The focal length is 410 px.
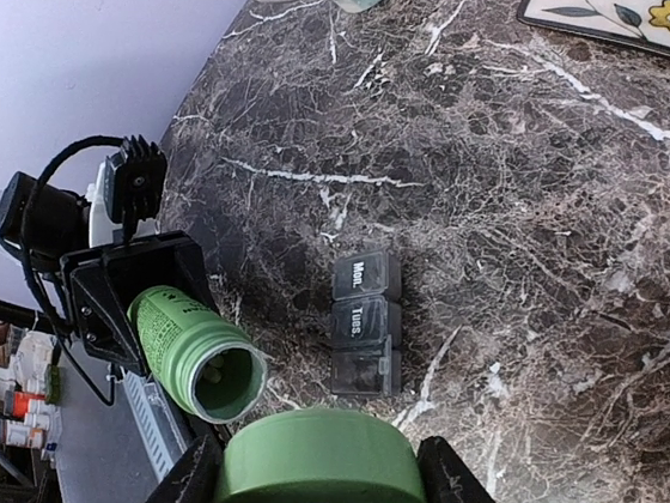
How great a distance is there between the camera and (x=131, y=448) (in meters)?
0.405

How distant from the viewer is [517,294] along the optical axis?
0.198m

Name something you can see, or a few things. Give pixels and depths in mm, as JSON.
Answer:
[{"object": "containers", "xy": [365, 322], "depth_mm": 229}]

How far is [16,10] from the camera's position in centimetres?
43.4

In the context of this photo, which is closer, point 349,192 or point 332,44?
point 349,192

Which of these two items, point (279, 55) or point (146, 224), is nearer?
point (146, 224)

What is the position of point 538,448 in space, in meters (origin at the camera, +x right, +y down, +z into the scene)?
(0.099, 0.094, 0.165)

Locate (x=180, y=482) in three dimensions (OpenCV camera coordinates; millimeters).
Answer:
(-31, 47, 70)

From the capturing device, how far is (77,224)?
0.934ft

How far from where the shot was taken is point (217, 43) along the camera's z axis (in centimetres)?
64.9

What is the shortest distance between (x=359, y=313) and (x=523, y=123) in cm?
15.1

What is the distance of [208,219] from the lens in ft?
1.418

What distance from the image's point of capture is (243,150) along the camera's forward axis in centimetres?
43.0

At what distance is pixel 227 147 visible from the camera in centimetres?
45.9

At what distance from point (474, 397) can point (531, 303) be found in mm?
56

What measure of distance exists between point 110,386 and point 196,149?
34.2 centimetres

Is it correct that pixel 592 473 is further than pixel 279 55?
No

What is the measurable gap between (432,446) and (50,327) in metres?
0.851
